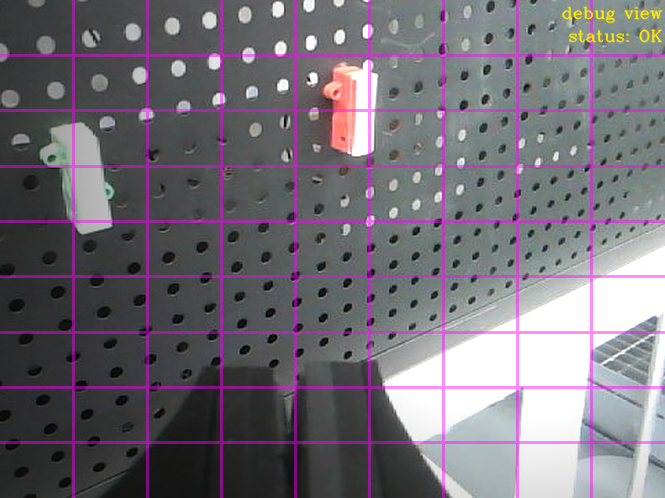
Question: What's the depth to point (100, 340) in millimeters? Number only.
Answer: 293

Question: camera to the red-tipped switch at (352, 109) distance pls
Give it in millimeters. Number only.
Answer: 309

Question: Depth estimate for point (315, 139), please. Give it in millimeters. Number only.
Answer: 320

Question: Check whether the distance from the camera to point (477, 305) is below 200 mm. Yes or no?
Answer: no

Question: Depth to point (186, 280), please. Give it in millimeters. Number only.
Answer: 306

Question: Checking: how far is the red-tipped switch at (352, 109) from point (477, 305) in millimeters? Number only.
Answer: 184

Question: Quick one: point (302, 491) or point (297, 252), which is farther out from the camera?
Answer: point (297, 252)

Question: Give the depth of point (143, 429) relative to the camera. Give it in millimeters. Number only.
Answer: 323

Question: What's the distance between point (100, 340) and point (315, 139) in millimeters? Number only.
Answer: 134

